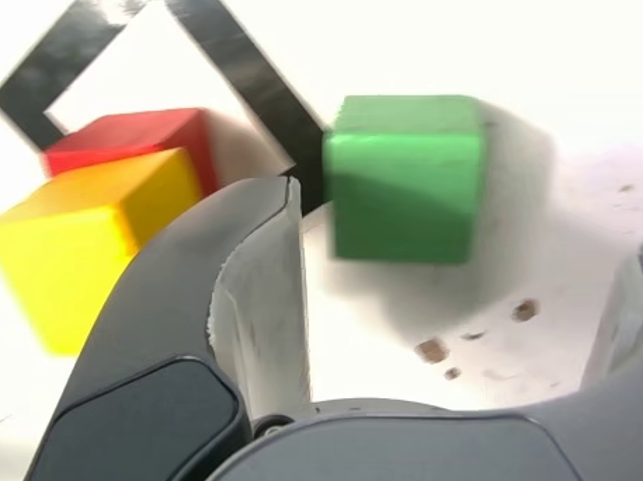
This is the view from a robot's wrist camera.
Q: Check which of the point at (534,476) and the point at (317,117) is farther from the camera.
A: The point at (317,117) sits farther back.
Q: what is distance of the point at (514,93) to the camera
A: Estimated at 17 centimeters.
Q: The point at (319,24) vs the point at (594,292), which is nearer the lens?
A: That's the point at (319,24).
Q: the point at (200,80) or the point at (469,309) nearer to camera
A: The point at (200,80), I think.
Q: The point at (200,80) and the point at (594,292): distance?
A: Straight line: 16 centimeters.
